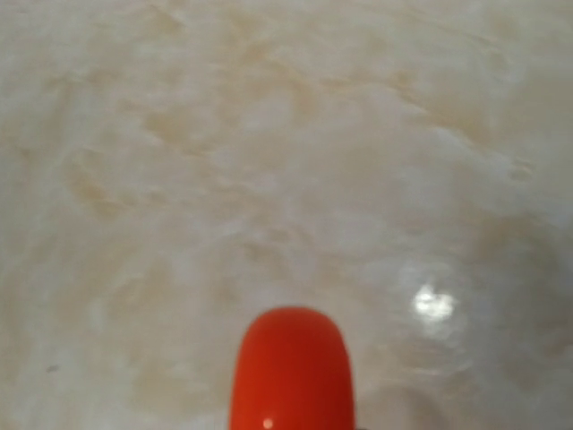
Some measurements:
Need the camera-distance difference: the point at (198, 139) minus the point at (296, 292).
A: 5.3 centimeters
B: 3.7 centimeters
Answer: A: 5.3 centimeters
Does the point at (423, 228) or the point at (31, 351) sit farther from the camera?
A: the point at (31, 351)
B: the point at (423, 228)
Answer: A: the point at (31, 351)
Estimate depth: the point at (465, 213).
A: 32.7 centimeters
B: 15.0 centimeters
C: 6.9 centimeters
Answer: B: 15.0 centimeters
